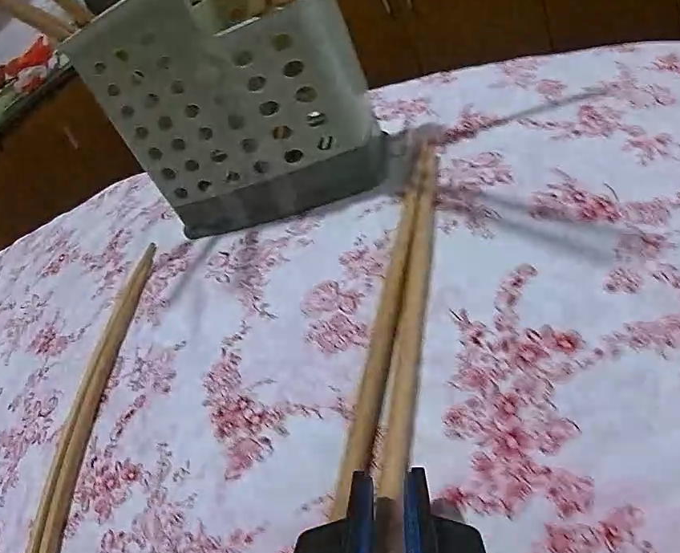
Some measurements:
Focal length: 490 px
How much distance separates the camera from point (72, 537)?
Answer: Roughly 16.4 centimeters.
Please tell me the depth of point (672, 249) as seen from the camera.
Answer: 15.7 centimeters.
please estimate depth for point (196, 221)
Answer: 28.7 centimeters.
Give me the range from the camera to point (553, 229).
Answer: Approximately 18.7 centimeters.
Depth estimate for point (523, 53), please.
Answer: About 123.5 centimeters.
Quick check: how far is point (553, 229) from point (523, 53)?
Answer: Looks like 128.8 centimeters.
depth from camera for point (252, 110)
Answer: I'd estimate 22.8 centimeters.
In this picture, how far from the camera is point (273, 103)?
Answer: 22.9 centimeters.
